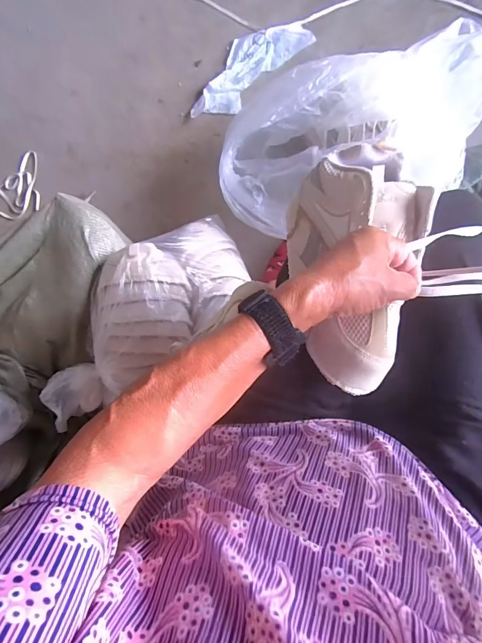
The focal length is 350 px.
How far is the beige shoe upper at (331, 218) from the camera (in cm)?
33.6
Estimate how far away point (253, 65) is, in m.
0.812
